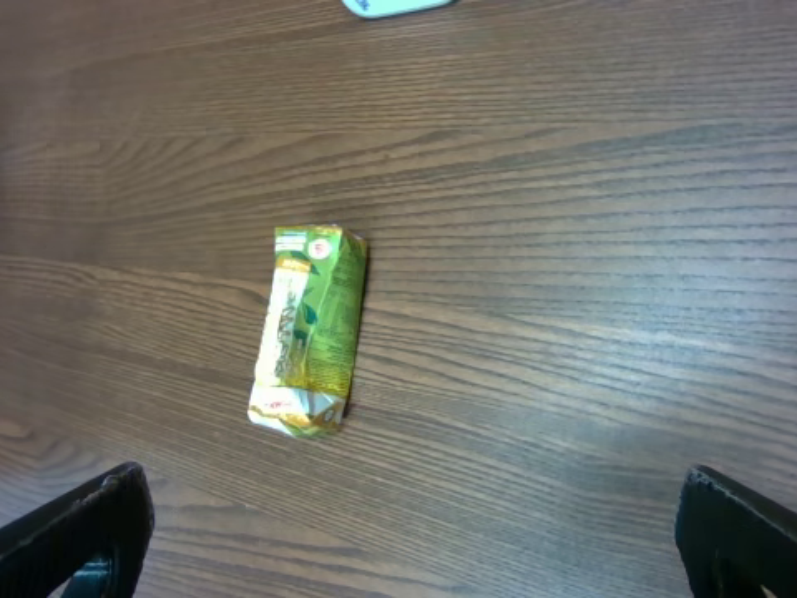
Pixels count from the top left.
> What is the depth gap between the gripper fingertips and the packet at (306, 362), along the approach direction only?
Roughly 8.7 inches.
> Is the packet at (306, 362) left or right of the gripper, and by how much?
Left by 2.7 inches.
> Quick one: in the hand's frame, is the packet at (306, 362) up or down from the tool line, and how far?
Down by 4.3 inches.
